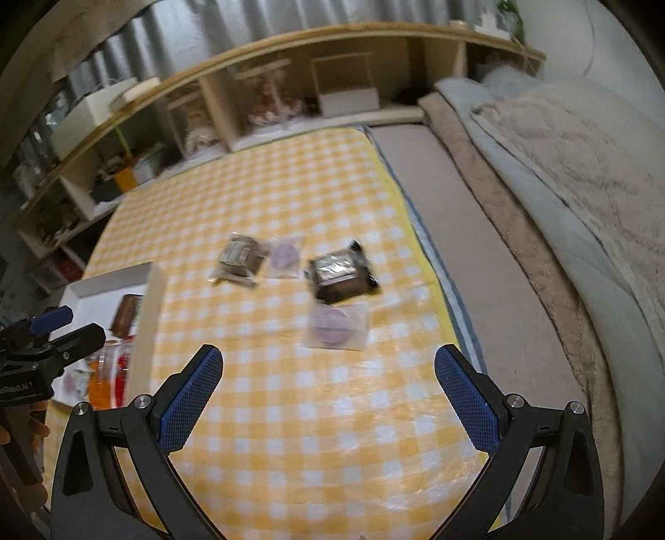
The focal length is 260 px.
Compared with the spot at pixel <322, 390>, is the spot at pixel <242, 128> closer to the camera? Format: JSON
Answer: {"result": false}
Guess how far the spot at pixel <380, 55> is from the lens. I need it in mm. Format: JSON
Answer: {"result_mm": 607}
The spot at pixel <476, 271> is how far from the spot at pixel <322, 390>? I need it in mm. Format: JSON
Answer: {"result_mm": 276}
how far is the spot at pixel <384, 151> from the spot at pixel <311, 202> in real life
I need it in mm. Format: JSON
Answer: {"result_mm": 241}
